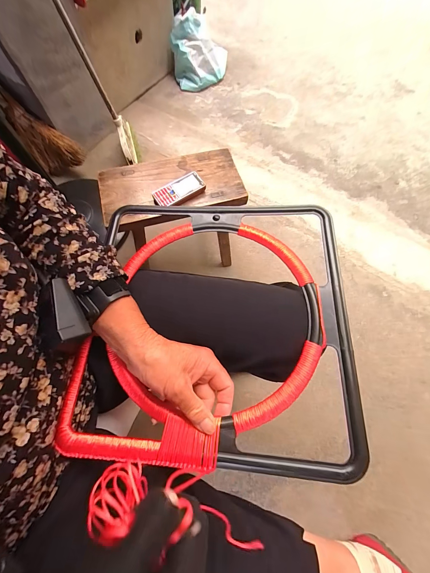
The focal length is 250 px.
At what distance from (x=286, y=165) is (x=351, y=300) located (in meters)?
0.67

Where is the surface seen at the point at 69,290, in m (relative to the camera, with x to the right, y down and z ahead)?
(-0.154, 0.003, 0.263)

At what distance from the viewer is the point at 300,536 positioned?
50.8cm

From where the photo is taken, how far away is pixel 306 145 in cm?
120.9

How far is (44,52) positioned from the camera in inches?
28.46

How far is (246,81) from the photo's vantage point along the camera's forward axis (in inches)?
52.54

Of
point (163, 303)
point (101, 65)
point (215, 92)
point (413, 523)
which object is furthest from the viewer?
point (215, 92)

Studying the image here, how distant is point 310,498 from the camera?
0.69 metres

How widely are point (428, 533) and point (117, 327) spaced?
937mm

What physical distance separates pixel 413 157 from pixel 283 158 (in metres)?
0.58

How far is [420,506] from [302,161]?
4.025 ft

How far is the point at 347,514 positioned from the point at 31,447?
79.9cm

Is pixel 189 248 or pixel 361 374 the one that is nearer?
pixel 361 374

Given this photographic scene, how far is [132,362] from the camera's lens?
0.874ft

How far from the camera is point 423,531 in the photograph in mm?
668

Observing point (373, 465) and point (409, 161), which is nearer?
point (373, 465)

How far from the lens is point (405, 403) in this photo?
0.78 m

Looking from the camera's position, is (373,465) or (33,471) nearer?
(33,471)

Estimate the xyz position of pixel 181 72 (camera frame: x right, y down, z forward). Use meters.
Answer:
(-0.186, -1.180, 1.339)

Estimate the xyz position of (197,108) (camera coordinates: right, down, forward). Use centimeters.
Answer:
(-9.3, -93.9, 129.2)

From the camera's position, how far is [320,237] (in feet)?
3.12

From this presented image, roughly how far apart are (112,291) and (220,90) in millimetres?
1581

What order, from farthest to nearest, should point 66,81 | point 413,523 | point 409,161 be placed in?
point 409,161
point 66,81
point 413,523
